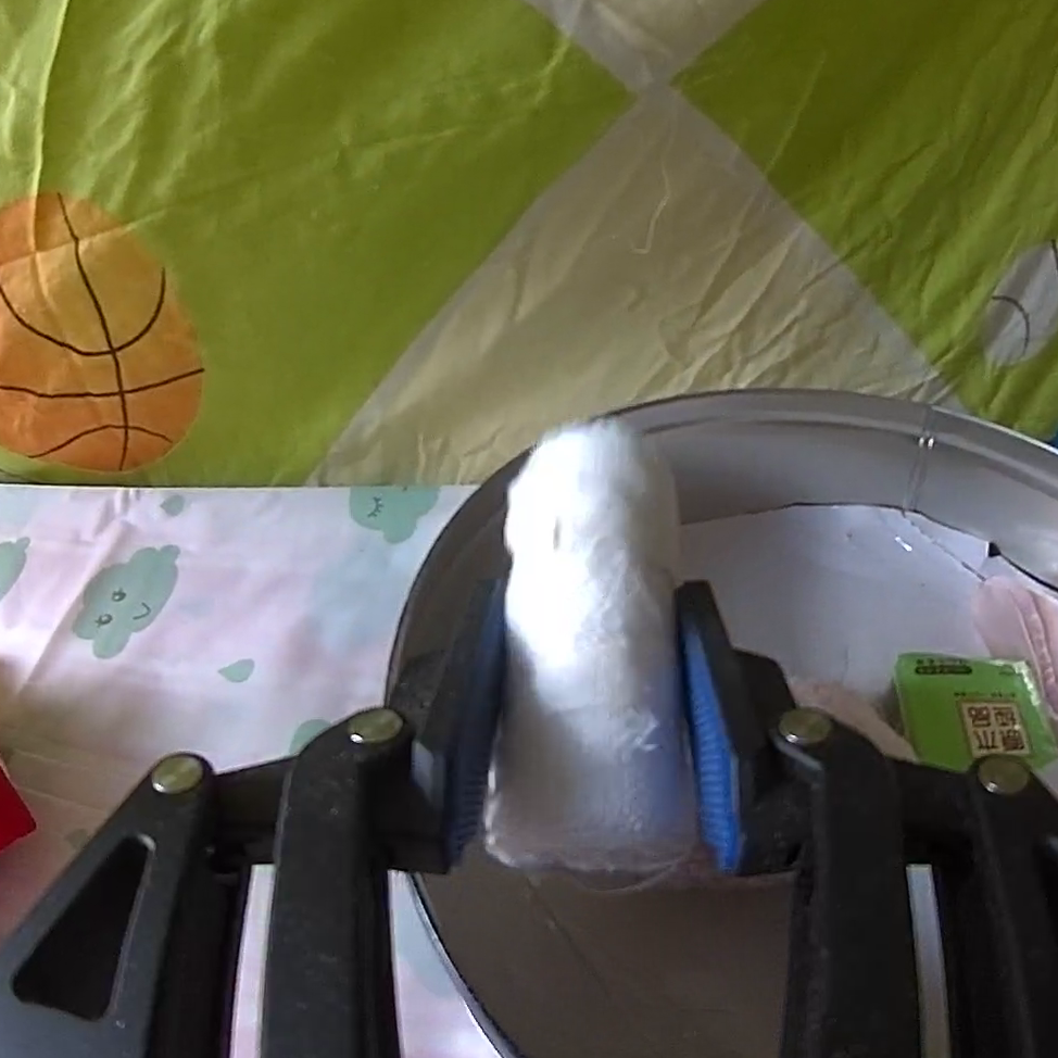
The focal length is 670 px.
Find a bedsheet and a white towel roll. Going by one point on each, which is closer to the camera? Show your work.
Bedsheet: pixel (229, 87), depth ≈ 17.8 cm
White towel roll: pixel (592, 764), depth ≈ 8.7 cm
Comparison: 8.7 < 17.8
Answer: white towel roll
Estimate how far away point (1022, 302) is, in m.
0.284
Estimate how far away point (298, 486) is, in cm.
30.1
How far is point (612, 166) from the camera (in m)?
0.233
